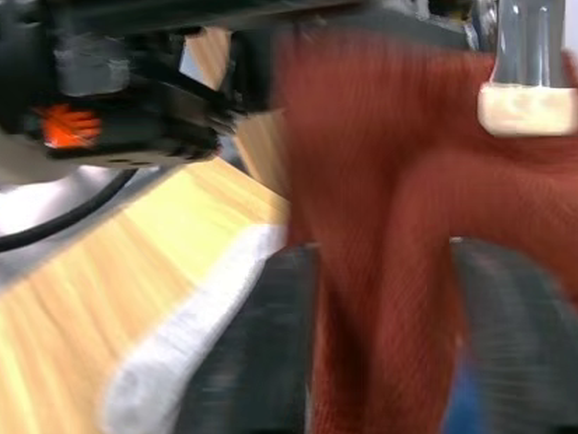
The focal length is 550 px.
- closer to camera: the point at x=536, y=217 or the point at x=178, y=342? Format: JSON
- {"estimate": "point at x=536, y=217"}
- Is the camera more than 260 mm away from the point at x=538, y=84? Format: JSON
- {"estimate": false}
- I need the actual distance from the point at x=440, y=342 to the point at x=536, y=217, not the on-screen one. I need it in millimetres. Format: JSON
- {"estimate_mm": 30}
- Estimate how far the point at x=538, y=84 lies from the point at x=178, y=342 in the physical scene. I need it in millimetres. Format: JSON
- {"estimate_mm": 336}
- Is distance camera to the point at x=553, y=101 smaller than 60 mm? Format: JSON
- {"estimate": false}
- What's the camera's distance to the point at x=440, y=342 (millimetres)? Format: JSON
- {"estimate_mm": 102}
